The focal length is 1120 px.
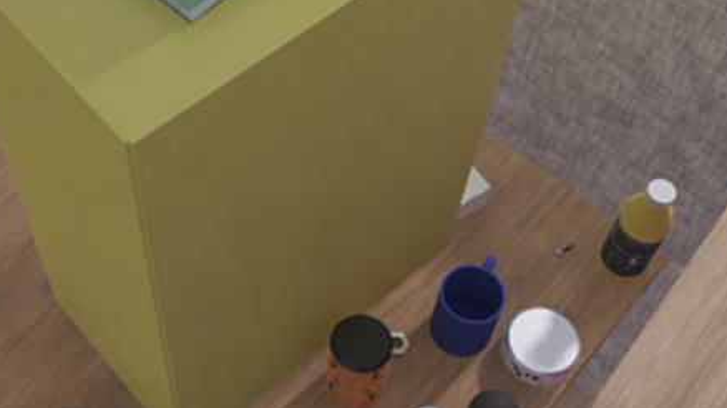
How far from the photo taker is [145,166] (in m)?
0.731

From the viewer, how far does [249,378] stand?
119.4 cm

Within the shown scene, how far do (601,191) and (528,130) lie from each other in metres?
0.145

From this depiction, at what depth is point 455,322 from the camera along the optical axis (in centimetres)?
123.9

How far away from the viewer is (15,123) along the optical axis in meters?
0.918

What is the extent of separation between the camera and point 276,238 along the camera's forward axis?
3.202 ft

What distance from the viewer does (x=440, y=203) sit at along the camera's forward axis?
1.240 metres

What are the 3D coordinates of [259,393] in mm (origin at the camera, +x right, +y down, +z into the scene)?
(-116, 212, 1256)

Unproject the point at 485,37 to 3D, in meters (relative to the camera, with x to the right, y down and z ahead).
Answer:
(0.107, -0.147, 0.998)

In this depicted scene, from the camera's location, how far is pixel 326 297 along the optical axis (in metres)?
1.186

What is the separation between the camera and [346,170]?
0.982 m

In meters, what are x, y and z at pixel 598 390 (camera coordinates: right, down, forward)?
(0.445, 0.355, 2.192)

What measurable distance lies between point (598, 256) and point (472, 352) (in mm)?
211

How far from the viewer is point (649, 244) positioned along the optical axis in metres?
1.292
